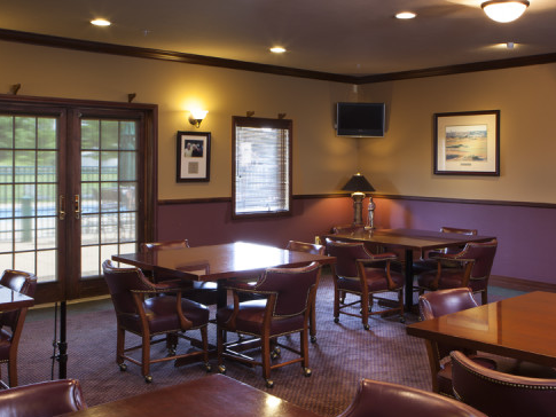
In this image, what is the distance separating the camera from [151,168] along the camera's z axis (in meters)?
7.53

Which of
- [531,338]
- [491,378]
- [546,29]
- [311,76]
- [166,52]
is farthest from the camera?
[311,76]

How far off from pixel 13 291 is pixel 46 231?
3402 millimetres

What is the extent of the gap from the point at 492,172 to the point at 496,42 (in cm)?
178

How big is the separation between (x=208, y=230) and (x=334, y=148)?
2424 millimetres

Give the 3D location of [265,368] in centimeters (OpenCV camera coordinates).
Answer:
(-9, 109, 444)

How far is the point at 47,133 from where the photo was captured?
6.89 metres

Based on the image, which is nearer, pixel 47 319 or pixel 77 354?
pixel 77 354

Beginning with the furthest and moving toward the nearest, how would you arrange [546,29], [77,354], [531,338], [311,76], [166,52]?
[311,76] → [166,52] → [546,29] → [77,354] → [531,338]

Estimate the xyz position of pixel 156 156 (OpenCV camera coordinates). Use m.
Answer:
(-1.37, -0.59, 7.54)

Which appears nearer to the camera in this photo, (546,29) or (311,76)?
(546,29)

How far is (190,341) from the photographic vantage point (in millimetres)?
5119

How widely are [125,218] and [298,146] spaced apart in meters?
2.67

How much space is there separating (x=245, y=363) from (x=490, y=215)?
4.58 metres

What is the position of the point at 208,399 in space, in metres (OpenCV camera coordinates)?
(-0.20, 0.54, 1.84)

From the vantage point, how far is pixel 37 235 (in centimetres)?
685

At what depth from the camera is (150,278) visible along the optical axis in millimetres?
5220

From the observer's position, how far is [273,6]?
5.49 metres

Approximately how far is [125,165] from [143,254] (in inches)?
95.5

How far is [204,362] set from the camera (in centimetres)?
487

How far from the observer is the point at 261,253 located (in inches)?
208

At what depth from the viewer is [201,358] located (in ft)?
16.6
